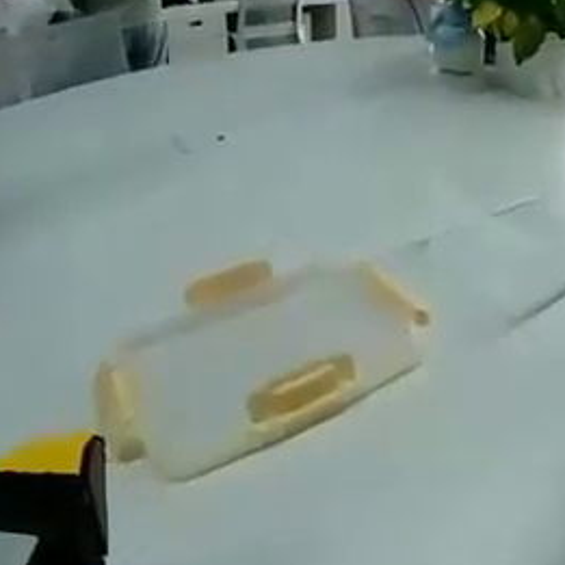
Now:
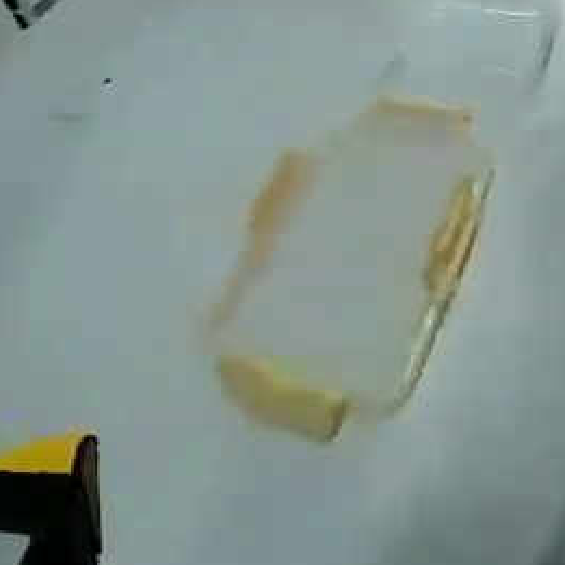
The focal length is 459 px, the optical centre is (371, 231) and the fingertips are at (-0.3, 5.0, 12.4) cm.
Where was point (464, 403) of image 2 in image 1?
[220, 510]
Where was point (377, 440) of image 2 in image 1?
[152, 493]
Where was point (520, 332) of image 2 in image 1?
[305, 495]
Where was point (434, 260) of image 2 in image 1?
[266, 396]
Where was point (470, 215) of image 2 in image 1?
[339, 388]
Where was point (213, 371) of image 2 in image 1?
[94, 374]
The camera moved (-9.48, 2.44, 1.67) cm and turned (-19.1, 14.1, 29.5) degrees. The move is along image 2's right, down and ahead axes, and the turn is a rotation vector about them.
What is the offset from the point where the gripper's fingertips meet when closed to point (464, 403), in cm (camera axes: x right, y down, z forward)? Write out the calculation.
Match in image 1: (220, 510)
Lens distortion: large, but it has little effect on this depth
Without the rotation = (220, 510) rotated by (19.1, -14.1, -29.5) degrees = (236, 407)
Disparity in x = 236 − 464 = -228 px
Pixels from centre = 236 − 371 = -135 px
Depth = (focal length × move right − pixels from centre × move ahead) ÷ disparity = (459 × (-9.48) − (-135) × 1.67) ÷ (-228) = (-4351.32 − (-225.45)) ÷ (-228) = -4125.87 ÷ (-228) = 18.1 cm
Right of the camera ≈ 3.9 cm
Down from the camera ≈ 7.2 cm
Offset = (right, down, depth) − fingertips = (3.9, 7.2, 18.1) − (-0.3, 5.0, 12.4) = (4.2, 2.2, 5.7) cm
Between the fingers? no
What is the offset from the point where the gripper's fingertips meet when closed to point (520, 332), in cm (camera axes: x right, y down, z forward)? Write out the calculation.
Match in image 1: (305, 495)
Lens distortion: large, but it has little effect on this depth
Without the rotation = (305, 495) rotated by (19.1, -14.1, -29.5) degrees = (296, 354)
Disparity in x = 296 − 520 = -224 px
Pixels from centre = 296 − 371 = -75 px
Depth = (focal length × move right − pixels from centre × move ahead) ÷ disparity = (459 × (-9.48) − (-75) × 1.67) ÷ (-224) = (-4351.32 − (-125.25)) ÷ (-224) = -4226.07 ÷ (-224) = 18.9 cm
Right of the camera ≈ 6.5 cm
Down from the camera ≈ 4.3 cm
Offset = (right, down, depth) − fingertips = (6.5, 4.3, 18.9) − (-0.3, 5.0, 12.4) = (6.8, -0.7, 6.5) cm
Between the fingers? no
